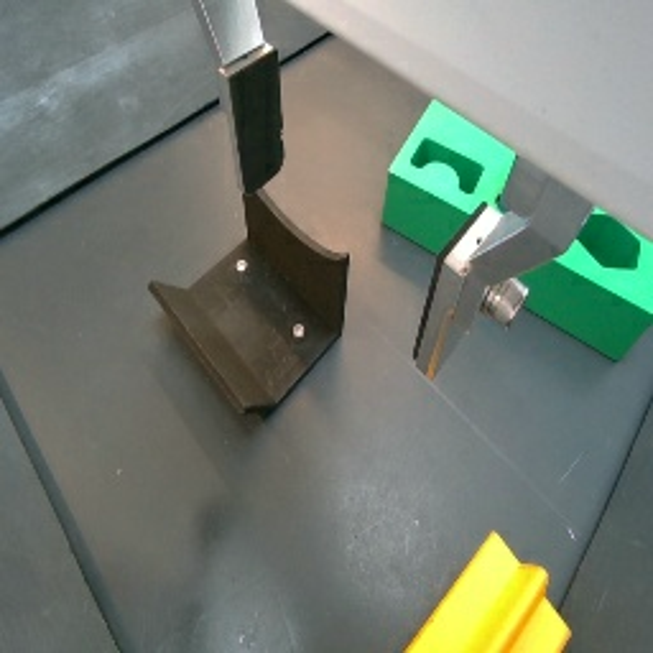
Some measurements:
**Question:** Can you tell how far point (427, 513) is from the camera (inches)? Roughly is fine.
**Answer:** 11 inches.

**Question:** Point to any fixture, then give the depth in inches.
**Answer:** (258, 315), 13 inches

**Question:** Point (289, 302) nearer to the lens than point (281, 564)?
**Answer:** No.

